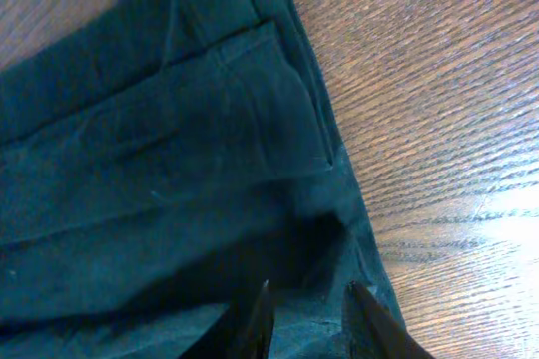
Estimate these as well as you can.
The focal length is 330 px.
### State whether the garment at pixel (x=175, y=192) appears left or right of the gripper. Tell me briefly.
Confirmed: left.

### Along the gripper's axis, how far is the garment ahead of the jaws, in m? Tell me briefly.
Around 0.060 metres forward.

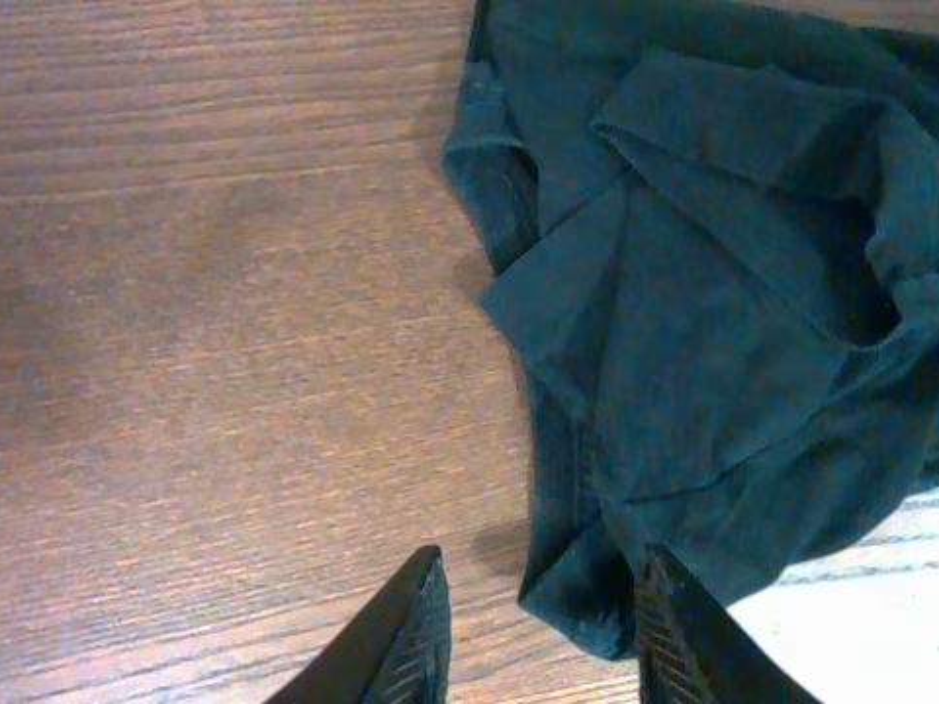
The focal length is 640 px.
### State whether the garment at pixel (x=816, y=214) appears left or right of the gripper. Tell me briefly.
Confirmed: right.

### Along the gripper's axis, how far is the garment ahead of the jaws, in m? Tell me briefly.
Around 0.128 metres forward.

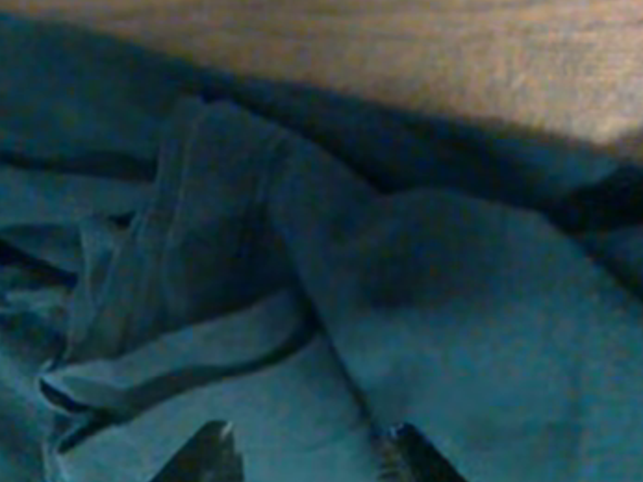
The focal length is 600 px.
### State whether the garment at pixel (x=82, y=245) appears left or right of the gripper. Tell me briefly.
Confirmed: left.

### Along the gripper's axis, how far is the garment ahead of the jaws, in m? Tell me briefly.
Around 0.087 metres forward.

